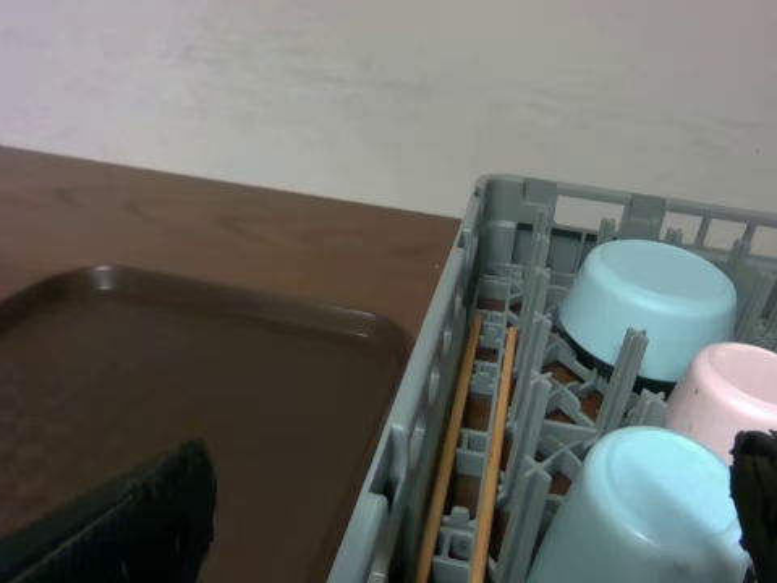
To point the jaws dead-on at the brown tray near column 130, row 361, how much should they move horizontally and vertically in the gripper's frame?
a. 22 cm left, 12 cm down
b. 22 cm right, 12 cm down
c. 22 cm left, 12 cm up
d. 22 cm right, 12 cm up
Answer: a.
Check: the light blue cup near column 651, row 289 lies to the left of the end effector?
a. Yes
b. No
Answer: b.
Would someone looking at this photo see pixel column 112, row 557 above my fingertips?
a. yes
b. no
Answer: b.
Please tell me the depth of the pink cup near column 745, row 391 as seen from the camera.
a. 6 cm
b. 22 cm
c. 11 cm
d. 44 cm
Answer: b.
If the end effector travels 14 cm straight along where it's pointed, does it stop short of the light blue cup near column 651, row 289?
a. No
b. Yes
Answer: b.
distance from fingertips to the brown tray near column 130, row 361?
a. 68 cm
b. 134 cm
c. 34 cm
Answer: c.
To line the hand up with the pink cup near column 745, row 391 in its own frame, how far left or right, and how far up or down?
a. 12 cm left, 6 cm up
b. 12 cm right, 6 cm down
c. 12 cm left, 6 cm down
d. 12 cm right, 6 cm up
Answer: b.
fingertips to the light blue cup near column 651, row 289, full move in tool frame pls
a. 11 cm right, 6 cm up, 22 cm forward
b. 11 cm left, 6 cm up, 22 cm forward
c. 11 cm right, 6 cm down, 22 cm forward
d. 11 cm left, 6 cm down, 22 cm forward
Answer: c.
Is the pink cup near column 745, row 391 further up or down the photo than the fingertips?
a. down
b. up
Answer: b.
